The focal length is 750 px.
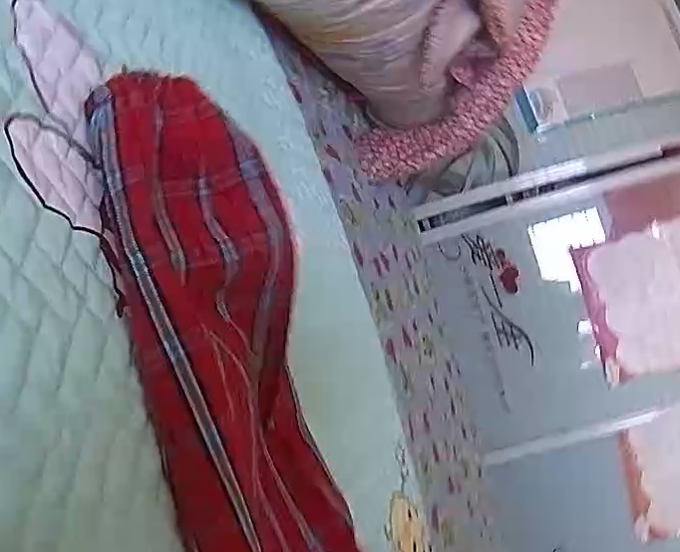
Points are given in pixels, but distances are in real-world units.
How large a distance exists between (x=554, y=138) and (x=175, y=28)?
5.725 feet

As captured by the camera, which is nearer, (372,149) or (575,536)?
(372,149)

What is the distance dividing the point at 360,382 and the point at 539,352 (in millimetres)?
1555

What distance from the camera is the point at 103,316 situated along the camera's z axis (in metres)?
0.269

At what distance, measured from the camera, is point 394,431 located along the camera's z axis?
0.661 metres

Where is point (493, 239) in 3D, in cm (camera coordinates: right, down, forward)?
(43.1, -11.3, 207.5)

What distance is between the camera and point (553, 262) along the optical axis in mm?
2038

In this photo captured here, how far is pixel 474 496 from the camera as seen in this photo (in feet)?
3.536

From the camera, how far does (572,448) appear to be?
2.035 meters

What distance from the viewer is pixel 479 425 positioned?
2.091 metres

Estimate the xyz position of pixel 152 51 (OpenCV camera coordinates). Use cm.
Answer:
(-10.2, -13.4, 40.9)

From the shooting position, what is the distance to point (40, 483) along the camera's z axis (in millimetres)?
202

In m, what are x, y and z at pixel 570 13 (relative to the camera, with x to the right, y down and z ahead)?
(0.690, -0.789, 2.019)

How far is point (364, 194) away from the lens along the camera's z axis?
0.941 metres

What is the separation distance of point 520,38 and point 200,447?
2.659 feet

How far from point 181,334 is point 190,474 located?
0.054 metres

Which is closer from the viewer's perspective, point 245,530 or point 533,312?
point 245,530

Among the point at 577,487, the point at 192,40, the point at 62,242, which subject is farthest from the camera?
the point at 577,487

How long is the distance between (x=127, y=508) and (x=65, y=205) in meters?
0.116

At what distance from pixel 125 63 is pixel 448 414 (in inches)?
31.52

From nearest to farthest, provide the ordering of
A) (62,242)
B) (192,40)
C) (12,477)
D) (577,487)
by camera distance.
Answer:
(12,477) < (62,242) < (192,40) < (577,487)

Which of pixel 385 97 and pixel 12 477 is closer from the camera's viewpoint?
pixel 12 477

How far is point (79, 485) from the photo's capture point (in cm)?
22.1
